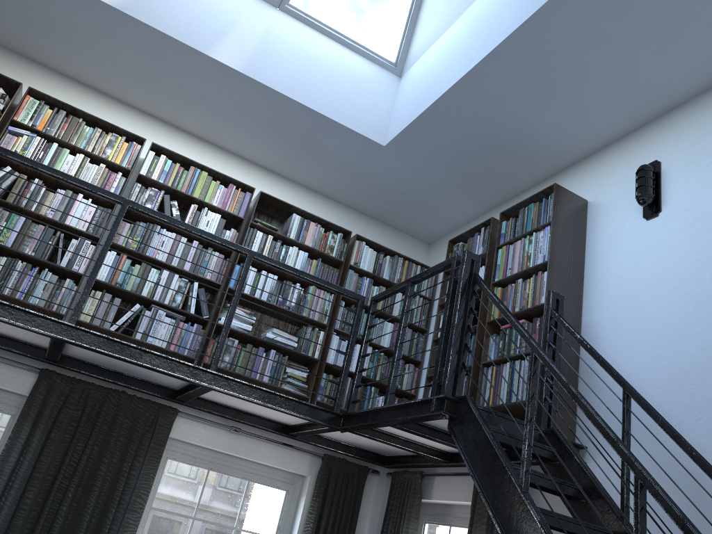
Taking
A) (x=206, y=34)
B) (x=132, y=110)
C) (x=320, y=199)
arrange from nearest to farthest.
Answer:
(x=206, y=34) < (x=132, y=110) < (x=320, y=199)

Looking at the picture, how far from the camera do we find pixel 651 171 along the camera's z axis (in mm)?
3636

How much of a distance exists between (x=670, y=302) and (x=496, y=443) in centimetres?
129

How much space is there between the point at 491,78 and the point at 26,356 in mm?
3501

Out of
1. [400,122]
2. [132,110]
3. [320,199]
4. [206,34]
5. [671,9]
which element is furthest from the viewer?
[320,199]

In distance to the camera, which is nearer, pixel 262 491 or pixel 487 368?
pixel 487 368

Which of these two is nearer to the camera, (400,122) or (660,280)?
(660,280)

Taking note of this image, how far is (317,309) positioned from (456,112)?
185cm

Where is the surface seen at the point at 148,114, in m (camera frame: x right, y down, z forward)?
(-1.70, -1.05, 5.03)

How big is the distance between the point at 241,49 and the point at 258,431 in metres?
2.81

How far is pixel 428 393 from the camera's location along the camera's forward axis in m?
4.46

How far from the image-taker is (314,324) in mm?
4891

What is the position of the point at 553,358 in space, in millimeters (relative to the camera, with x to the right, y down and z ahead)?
(1117, 656, 3478)

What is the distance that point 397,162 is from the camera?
487cm

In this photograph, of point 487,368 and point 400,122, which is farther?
point 400,122

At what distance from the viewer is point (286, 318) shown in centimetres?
492

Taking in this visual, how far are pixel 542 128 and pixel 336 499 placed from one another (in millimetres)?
3099

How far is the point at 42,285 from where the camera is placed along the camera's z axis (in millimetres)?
4012

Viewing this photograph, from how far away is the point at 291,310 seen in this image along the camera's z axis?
188 inches

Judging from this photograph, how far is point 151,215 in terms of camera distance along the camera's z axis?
383 centimetres

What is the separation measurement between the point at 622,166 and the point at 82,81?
4032mm

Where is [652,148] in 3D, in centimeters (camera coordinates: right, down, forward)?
(182, -58, 379)

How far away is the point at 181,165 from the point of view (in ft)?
16.0
